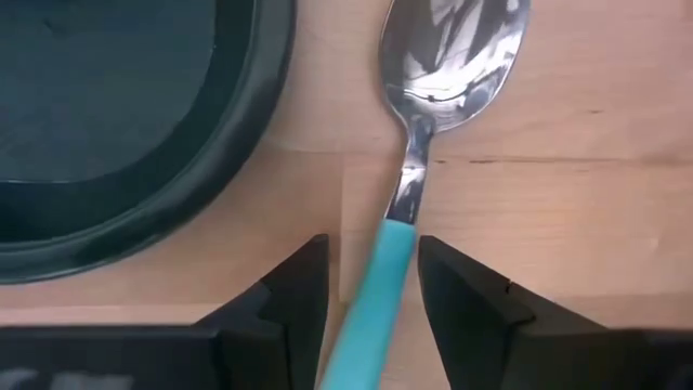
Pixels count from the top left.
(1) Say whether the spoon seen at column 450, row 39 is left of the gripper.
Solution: No
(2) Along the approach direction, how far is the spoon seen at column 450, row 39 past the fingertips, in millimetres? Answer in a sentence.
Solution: Projected onto the approach axis, the distance from the fingertips to the spoon seen at column 450, row 39 comes to 11 millimetres.
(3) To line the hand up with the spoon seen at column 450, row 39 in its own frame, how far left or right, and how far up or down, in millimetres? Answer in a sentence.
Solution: In the tool frame, pointing the fingers straight at the spoon seen at column 450, row 39 calls for a shift of 19 millimetres right and 62 millimetres up.
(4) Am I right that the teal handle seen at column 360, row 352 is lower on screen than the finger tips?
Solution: Yes.
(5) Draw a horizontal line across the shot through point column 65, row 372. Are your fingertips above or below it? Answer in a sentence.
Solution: The fingertips appear above point column 65, row 372 in the shot.
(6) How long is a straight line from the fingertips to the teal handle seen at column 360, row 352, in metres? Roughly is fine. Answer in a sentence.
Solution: The Euclidean distance from the gripper fingertips to the teal handle seen at column 360, row 352 is 0.03 metres.
